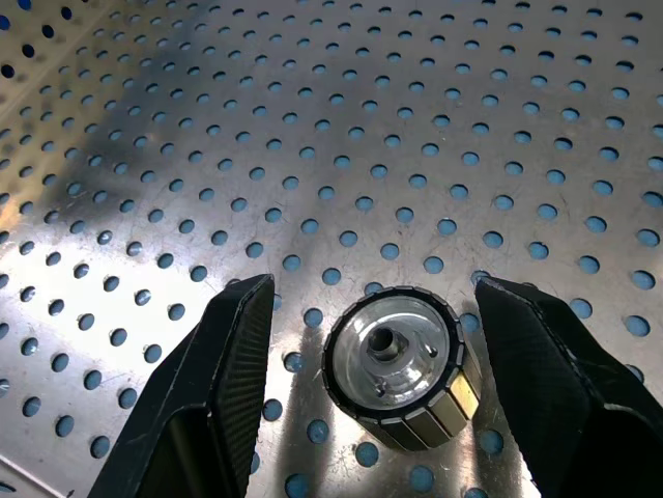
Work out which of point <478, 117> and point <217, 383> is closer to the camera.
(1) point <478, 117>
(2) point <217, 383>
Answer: 2
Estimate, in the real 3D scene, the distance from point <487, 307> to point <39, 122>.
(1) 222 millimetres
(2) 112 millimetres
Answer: 1
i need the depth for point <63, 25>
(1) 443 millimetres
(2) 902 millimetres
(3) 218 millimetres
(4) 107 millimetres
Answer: 3
